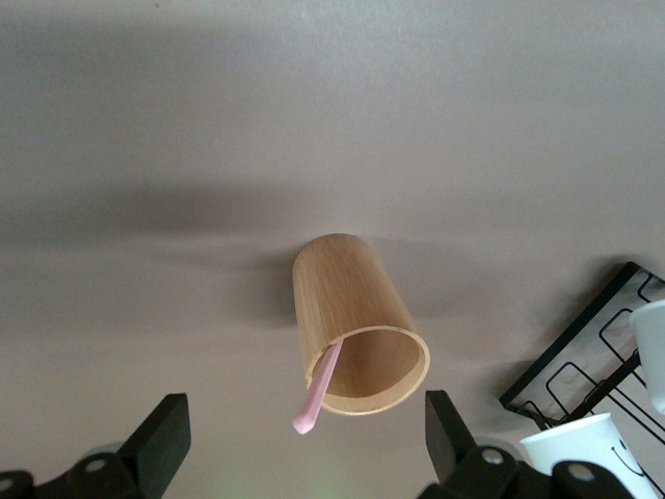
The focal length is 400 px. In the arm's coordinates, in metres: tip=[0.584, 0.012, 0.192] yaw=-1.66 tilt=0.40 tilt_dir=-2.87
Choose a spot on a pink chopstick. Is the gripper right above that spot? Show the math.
Pink chopstick: at (318, 398)
Going straight down, the gripper lands at: (284, 216)
Offset right in the image ≈ 0.006 m
Offset up in the image ≈ -0.023 m
Image right, in the arm's axes = (cos(yaw), sin(yaw)) = (cos(-1.66), sin(-1.66)) = (-0.089, -0.996)
Image up, in the arm's axes = (-sin(yaw), cos(yaw)) = (0.996, -0.089)
Move = offset right · image right + offset up · image up = 0.006 · (-0.089, -0.996) + (-0.023) · (0.996, -0.089) = (-0.023, -0.004) m
Goal = tip + move = (0.584, 0.012) + (-0.023, -0.004) = (0.561, 0.008) m
Distance to move = √((-0.023)² + (-0.004)²) = 0.023 m
Lined up (within 0.02 m)? 0.023 ≥ 0.02, so no
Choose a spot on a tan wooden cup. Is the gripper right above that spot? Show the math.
Tan wooden cup: at (352, 312)
Going straight down, the gripper lands at: (284, 216)
Offset right in the image ≈ 0.037 m
Offset up in the image ≈ -0.028 m
Image right, in the arm's axes = (cos(yaw), sin(yaw)) = (cos(-1.66), sin(-1.66)) = (-0.089, -0.996)
Image up, in the arm's axes = (-sin(yaw), cos(yaw)) = (0.996, -0.089)
Move = offset right · image right + offset up · image up = 0.037 · (-0.089, -0.996) + (-0.028) · (0.996, -0.089) = (-0.031, -0.034) m
Goal = tip + move = (0.584, 0.012) + (-0.031, -0.034) = (0.553, -0.022) m
Distance to move = √((-0.031)² + (-0.034)²) = 0.046 m
Lined up (within 0.02 m)? 0.046 ≥ 0.02, so no
